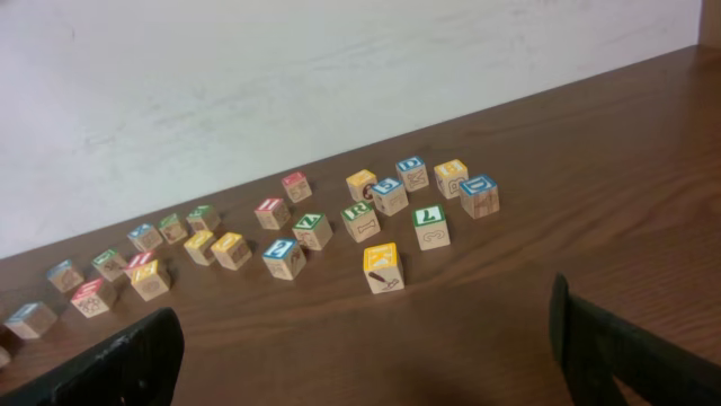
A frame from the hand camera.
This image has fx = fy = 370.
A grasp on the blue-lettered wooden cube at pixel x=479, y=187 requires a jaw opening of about 3.8 centimeters.
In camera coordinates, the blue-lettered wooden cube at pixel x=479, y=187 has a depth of 37.1 centimeters.
